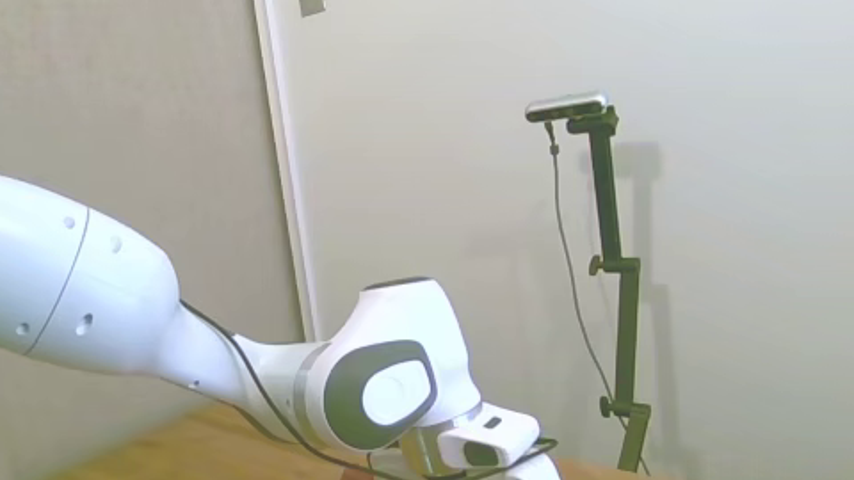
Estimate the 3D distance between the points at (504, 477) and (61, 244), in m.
0.41
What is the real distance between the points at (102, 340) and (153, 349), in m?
0.04
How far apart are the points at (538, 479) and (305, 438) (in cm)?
20.3
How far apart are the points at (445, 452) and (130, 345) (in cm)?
29.9
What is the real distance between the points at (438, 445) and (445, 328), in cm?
10.5
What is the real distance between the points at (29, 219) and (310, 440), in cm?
30.0
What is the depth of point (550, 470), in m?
0.62
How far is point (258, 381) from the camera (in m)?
0.65
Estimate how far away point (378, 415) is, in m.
0.57
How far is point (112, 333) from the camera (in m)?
0.46
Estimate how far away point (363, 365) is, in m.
0.57
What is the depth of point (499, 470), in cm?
61.6
